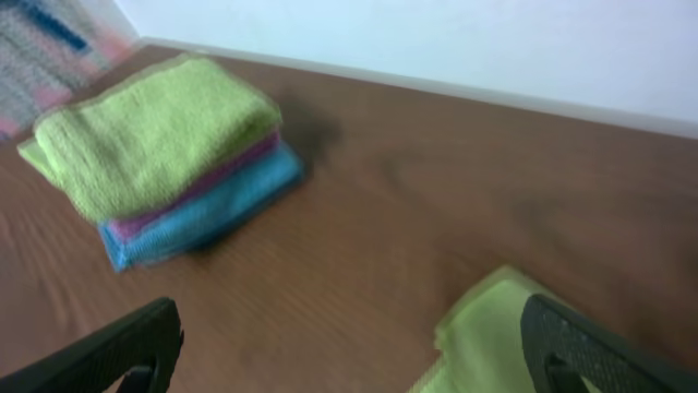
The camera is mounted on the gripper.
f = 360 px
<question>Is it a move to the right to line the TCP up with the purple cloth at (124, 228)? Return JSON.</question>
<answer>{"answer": false}</answer>
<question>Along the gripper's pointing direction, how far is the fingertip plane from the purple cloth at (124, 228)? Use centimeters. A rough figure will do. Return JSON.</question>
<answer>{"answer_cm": 14}</answer>
